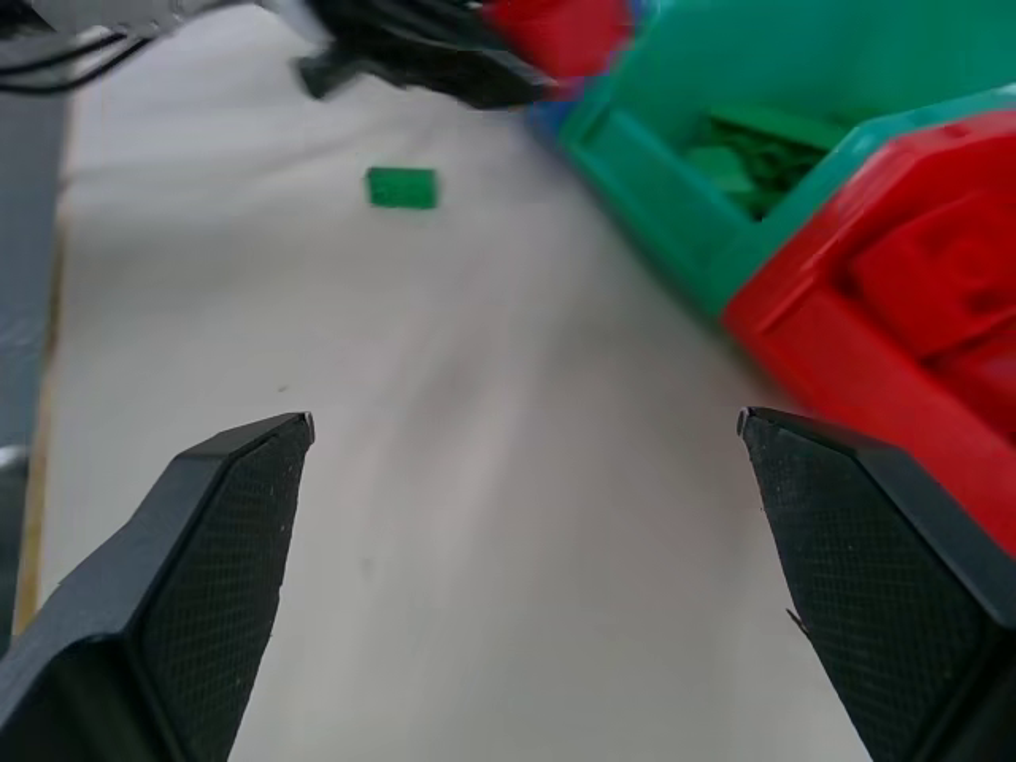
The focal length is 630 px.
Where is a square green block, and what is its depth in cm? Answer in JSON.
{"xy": [392, 186], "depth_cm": 28.4}
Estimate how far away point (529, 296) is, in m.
0.263
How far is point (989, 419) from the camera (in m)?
0.168
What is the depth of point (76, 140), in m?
0.337
